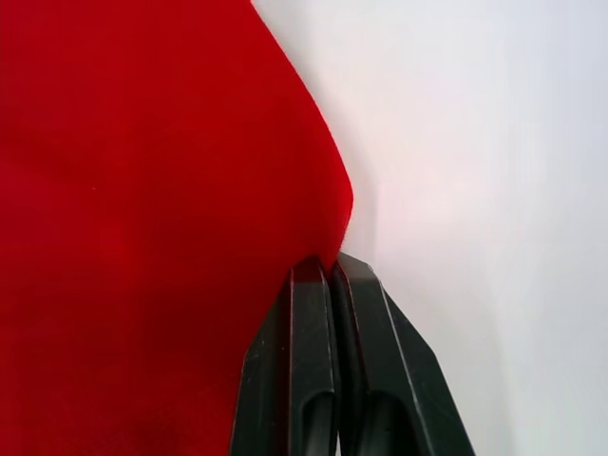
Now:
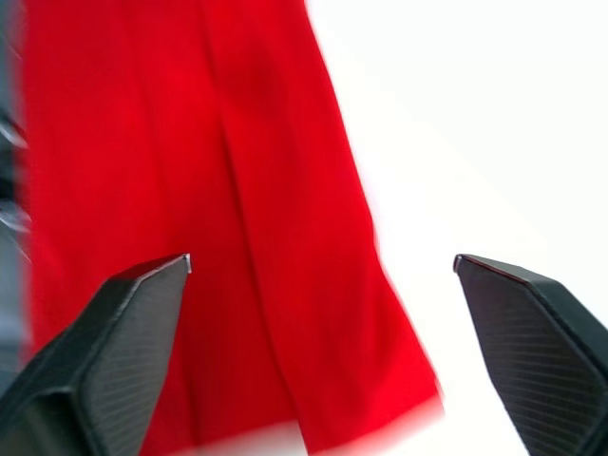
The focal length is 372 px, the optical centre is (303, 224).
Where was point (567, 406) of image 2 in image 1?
on the gripper
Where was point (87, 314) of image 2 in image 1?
on the gripper
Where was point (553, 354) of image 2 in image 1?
on the gripper
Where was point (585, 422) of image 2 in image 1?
on the gripper
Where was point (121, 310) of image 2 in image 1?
on the gripper
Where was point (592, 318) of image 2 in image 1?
on the gripper
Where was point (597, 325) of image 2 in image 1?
on the gripper
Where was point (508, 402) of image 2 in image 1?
on the gripper
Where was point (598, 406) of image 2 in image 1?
on the gripper
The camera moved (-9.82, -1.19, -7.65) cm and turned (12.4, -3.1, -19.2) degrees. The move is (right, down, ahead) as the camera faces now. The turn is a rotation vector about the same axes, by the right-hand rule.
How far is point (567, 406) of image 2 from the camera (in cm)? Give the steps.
In image 1: it moves with the camera, so can't triangulate
Estimated depth ≈ 6.1 cm
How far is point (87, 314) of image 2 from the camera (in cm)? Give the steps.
In image 1: it moves with the camera, so can't triangulate
Estimated depth ≈ 6.5 cm
